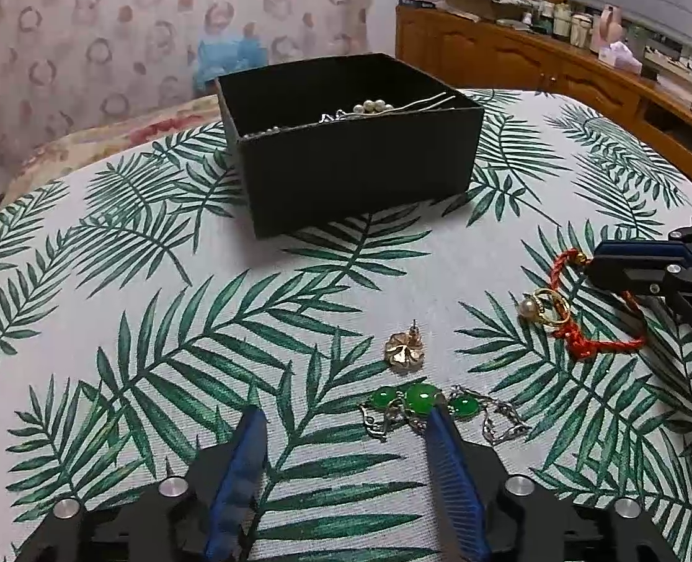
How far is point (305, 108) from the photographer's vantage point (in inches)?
10.43

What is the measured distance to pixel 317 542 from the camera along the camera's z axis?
9.5cm

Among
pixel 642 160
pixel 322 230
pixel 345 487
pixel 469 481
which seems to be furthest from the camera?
pixel 642 160

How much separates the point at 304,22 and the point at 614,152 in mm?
1967

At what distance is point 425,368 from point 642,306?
13.2cm

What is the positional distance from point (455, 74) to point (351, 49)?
629 millimetres

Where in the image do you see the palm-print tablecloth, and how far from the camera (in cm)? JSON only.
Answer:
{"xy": [113, 293], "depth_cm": 16.8}

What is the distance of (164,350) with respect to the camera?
145 millimetres

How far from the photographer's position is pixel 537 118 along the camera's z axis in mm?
322

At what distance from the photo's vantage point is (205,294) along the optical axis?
0.17 meters

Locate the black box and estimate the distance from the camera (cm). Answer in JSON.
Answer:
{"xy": [354, 169], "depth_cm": 17.9}

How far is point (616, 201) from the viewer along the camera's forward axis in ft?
0.74

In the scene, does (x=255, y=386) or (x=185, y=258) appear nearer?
(x=255, y=386)

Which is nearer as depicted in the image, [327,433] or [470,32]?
[327,433]

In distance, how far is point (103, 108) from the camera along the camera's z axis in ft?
5.09

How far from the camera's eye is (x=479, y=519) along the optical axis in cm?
6.5

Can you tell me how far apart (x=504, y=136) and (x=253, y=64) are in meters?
1.83

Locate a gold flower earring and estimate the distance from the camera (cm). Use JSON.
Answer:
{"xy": [402, 352], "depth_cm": 14.0}

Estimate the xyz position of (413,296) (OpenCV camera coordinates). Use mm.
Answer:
(29, 6, 163)

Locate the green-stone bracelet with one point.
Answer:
(426, 398)

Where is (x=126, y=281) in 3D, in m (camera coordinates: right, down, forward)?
(-0.113, -0.002, 0.174)
